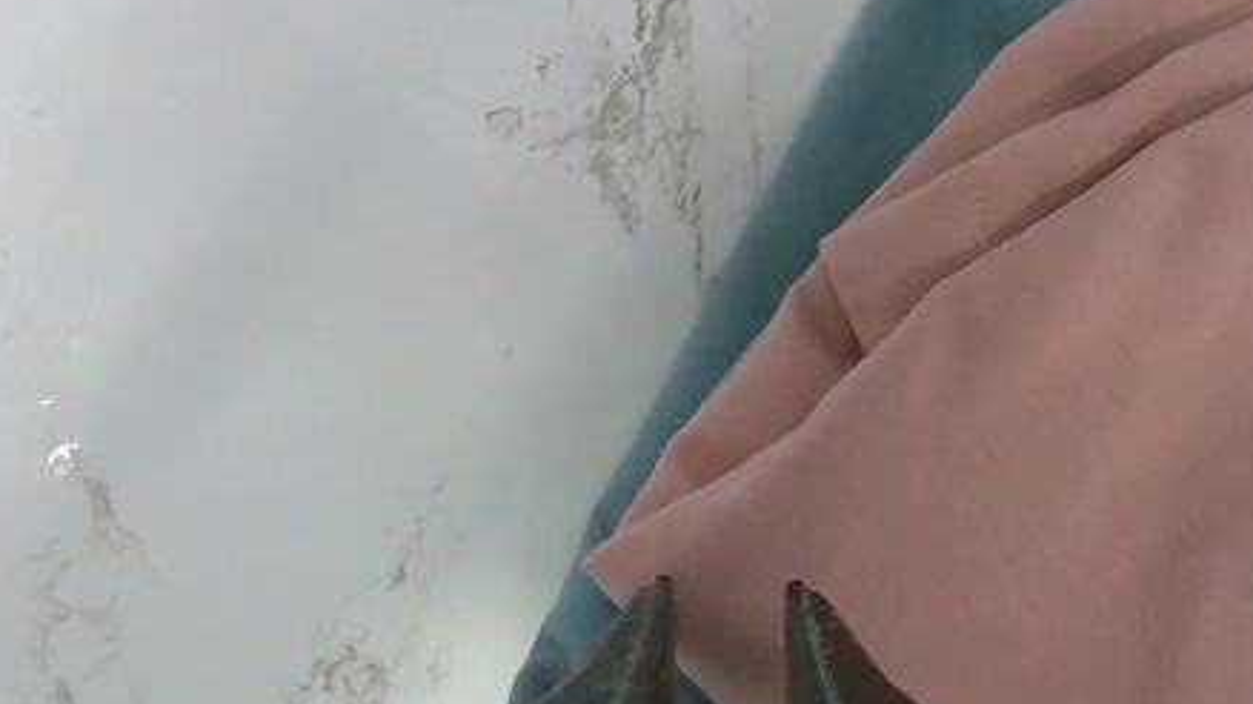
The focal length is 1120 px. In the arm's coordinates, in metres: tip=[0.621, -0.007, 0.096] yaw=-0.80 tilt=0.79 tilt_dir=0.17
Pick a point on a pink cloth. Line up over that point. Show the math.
Pink cloth: pixel (1208, 427)
Where the gripper would land: (537, 490)
Offset right in the picture ≈ 0.081 m
Offset up in the picture ≈ 0.019 m
Picture right, in the arm's axes = (cos(yaw), sin(yaw)) = (cos(-0.80), sin(-0.80)) = (0.697, -0.717)
Picture up, in the arm's axes = (-sin(yaw), cos(yaw)) = (0.717, 0.697)
Move = offset right × picture right + offset up × picture up = 0.081 × (0.697, -0.717) + 0.019 × (0.717, 0.697) = (0.070, -0.045) m
Target = tip + move = (0.621, -0.007) + (0.070, -0.045) = (0.691, -0.052) m
Length of the move = √(0.070² + (-0.045)²) = 0.083 m
Lined up before the move (within 0.02 m)? 0.083 ≥ 0.02, so no
